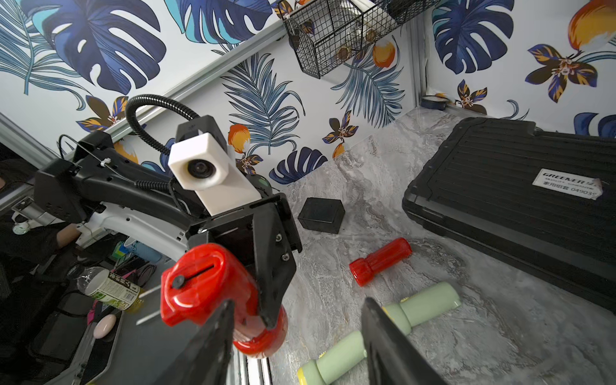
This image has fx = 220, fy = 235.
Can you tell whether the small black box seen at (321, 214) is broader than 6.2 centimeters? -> Yep
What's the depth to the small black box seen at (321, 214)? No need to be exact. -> 55 centimeters
